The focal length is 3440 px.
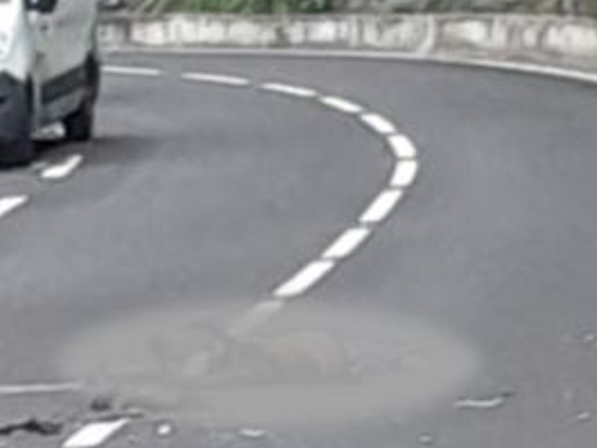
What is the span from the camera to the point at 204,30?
177 ft

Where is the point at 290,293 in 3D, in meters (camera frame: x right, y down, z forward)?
(-0.05, 0.40, 20.02)

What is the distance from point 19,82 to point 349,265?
28.0ft

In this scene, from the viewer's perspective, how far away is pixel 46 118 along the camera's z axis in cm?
3056

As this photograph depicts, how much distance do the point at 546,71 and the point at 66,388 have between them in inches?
960

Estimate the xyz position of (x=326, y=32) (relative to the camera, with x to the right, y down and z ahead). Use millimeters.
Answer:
(419, -2831, 51022)

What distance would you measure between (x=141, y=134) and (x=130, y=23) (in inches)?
913

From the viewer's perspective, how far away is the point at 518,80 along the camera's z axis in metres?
39.0

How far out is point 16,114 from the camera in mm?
29169

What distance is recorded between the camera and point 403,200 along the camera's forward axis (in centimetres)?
2539

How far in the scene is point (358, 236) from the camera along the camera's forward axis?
23063 mm

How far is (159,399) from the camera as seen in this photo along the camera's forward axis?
1617 cm

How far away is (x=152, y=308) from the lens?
19.5 meters

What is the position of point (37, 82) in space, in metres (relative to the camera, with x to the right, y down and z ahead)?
(-2.27, -1.23, 29.87)

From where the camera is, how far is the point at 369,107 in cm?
3525
